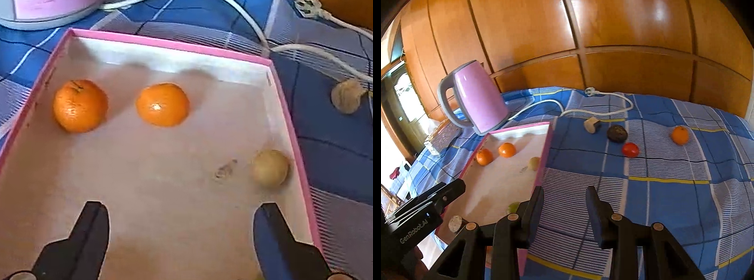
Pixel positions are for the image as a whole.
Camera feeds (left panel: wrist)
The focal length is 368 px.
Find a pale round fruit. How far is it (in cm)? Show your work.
Location: (271, 168)
Endpoints: (271, 149), (271, 190)
Apparent size = 190 - 149 = 41 px
True size ≈ 2.8 cm
Depth = focal length · true size / apparent size = 368 · 2.8 / 41 = 25.1 cm
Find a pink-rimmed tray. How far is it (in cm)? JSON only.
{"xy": [289, 142], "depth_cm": 25.6}
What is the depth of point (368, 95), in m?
0.371
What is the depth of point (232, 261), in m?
0.206
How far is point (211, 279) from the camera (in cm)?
19.5
